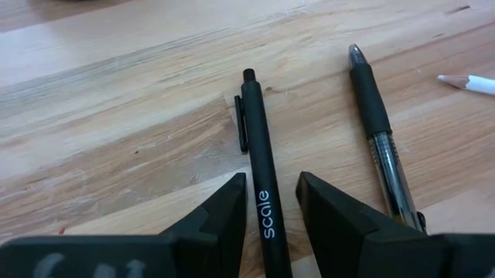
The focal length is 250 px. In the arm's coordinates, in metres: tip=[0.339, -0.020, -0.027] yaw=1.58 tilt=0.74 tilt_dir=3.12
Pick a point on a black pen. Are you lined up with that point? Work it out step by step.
Black pen: pixel (261, 170)
Spot straight below the gripper: (273, 184)
Gap right in the image ~ -0.005 m
Gap up in the image ~ 0.005 m
Image right, in the arm's axes = (cos(yaw), sin(yaw)) = (cos(1.58), sin(1.58)) = (-0.009, 1.000)
Image up, in the arm's axes = (-sin(yaw), cos(yaw)) = (-1.000, -0.009)
Move = gap right * image right + gap up * image up = -0.005 * (-0.009, 1.000) + 0.005 * (-1.000, -0.009) = (-0.005, -0.005) m
Target = tip + move = (0.339, -0.020) + (-0.005, -0.005) = (0.334, -0.025) m
Distance to move = sqrt((-0.005)**2 + (-0.005)**2) = 0.007 m
Lined up (within 0.02 m)? 0.007 < 0.02, so yes
